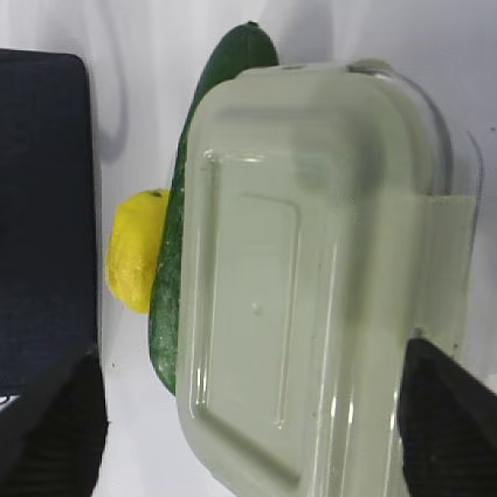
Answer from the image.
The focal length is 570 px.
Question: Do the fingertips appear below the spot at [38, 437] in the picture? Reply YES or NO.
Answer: NO

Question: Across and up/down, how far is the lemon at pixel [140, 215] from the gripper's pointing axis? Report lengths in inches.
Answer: 2.0 in left, then 0.9 in down

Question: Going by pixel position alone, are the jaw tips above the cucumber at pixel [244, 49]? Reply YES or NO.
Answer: NO

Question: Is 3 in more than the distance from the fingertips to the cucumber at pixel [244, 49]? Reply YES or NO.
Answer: NO

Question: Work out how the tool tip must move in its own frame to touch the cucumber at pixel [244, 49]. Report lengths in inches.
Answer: 0.1 in right, then 2.1 in up, then 5.8 in forward

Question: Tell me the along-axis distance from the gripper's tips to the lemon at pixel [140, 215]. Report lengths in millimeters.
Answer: 166 mm

